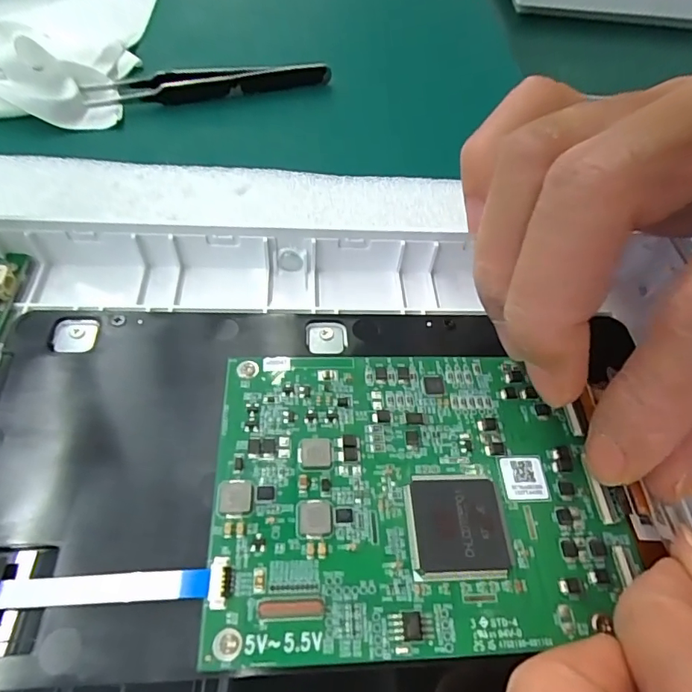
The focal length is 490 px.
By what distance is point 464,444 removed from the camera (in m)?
0.122

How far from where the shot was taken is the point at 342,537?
0.352 feet

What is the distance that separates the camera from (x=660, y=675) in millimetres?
73

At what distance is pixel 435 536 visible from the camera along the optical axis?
0.108 metres

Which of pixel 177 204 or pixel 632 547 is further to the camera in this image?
pixel 177 204

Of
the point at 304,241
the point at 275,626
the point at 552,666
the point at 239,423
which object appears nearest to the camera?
the point at 552,666

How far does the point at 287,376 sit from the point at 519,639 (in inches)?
3.05

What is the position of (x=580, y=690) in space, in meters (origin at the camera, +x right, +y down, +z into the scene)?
(0.034, 0.050, 0.072)

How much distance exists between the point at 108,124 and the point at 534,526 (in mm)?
230

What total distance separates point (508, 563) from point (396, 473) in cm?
3.0

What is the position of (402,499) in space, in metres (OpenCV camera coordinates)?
(0.013, 0.035, 0.113)

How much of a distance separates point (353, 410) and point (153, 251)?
8.6cm

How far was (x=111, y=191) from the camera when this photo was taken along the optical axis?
18.3cm

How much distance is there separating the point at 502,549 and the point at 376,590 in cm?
2.9

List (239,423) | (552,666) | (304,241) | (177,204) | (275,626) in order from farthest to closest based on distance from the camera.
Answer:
1. (177,204)
2. (304,241)
3. (239,423)
4. (275,626)
5. (552,666)

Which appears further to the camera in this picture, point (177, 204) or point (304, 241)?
point (177, 204)

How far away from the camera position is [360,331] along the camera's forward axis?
146 mm

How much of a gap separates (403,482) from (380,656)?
3.5cm

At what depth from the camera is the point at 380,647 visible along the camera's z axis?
0.096 metres

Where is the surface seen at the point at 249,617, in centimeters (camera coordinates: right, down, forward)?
(-1.9, 5.4, 9.8)

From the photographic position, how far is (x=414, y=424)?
0.124 m

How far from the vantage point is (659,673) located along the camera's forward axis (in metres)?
0.073

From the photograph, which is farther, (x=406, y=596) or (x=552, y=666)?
(x=406, y=596)
